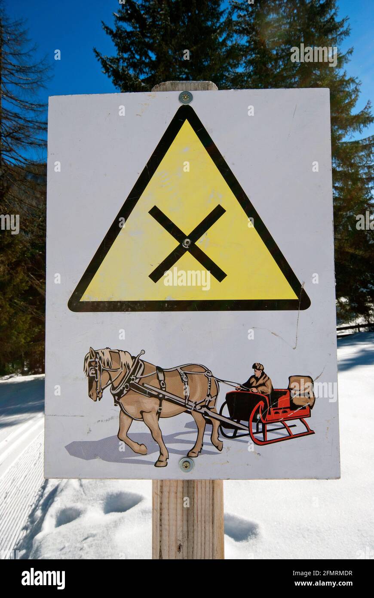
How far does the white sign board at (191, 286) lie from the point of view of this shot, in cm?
I'd estimate 54.2 cm.

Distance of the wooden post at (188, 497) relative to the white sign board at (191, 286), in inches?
11.6 in or so.

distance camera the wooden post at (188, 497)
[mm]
I'd say 546 mm.

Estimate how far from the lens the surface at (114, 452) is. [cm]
Around 53.4 cm.

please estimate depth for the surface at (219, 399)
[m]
I'd say 0.533 m.

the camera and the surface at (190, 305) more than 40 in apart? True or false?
false

